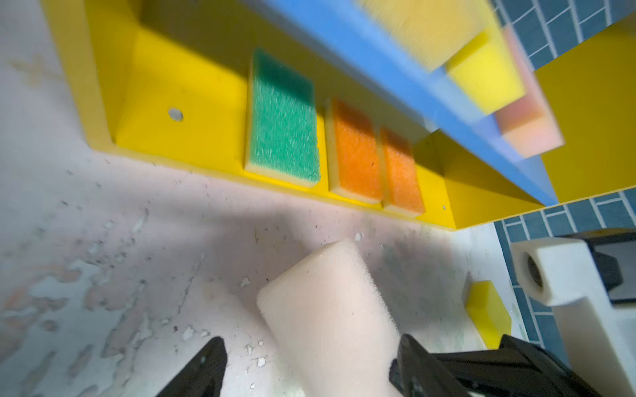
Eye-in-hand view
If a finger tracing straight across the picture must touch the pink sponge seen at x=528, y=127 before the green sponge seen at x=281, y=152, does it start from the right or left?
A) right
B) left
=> A
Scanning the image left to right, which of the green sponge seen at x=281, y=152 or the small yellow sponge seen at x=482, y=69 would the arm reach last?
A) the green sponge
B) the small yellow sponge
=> B
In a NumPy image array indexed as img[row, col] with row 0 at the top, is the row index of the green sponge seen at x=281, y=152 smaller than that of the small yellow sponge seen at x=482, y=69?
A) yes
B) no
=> B
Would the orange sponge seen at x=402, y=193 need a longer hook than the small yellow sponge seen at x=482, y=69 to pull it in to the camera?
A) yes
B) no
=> A
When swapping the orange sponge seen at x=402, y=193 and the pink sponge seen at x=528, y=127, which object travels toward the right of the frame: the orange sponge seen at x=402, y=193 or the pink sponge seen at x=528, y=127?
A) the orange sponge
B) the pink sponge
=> A
